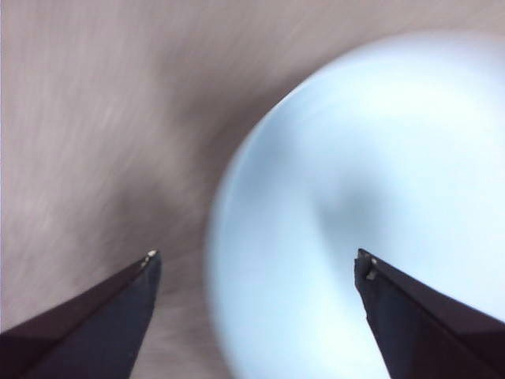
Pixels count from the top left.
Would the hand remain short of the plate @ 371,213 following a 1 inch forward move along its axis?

Yes.

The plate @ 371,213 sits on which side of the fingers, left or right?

Right.

